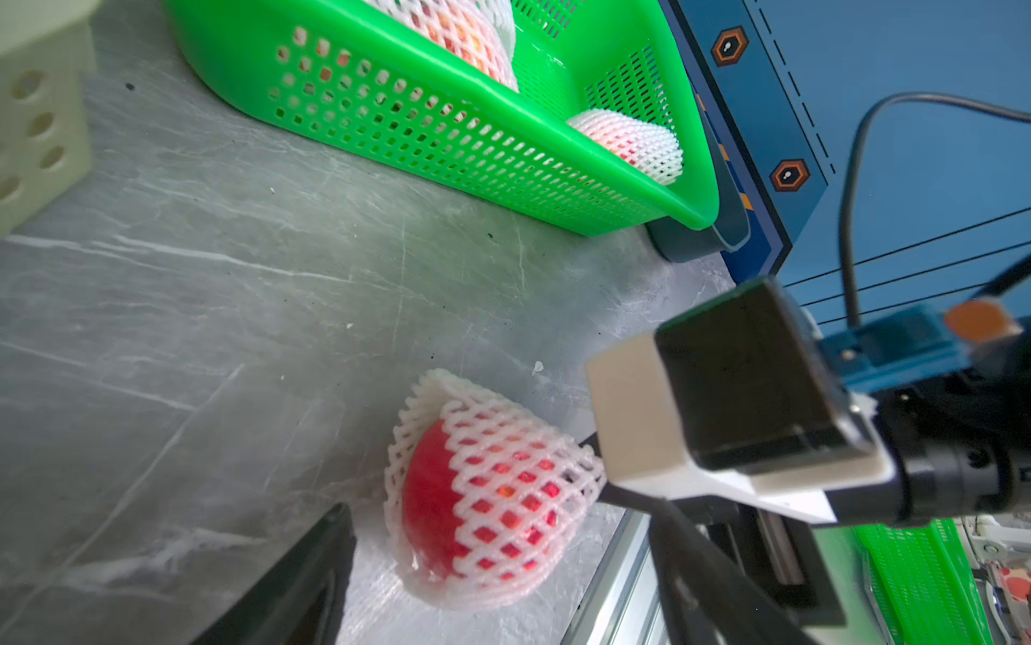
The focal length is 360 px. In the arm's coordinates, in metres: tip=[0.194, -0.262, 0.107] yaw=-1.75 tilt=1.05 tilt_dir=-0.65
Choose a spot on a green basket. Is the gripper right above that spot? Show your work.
Green basket: pixel (324, 68)
Spot straight below the gripper: (451, 515)
Offset right in the image ≈ -0.064 m
Offset up in the image ≈ 0.150 m
Image right, in the arm's axes = (cos(yaw), sin(yaw)) = (cos(-1.75), sin(-1.75)) = (-0.178, -0.984)
Image up, in the arm's axes = (-sin(yaw), cos(yaw)) = (0.984, -0.178)
Move = offset right * image right + offset up * image up = -0.064 * (-0.178, -0.984) + 0.150 * (0.984, -0.178) = (0.159, 0.036) m
Goal = tip + move = (0.194, -0.262) + (0.159, 0.036) = (0.353, -0.226) m
Length of the move = sqrt(0.159^2 + 0.036^2) = 0.163 m
Lined up (within 0.02 m)? 0.163 >= 0.02, so no
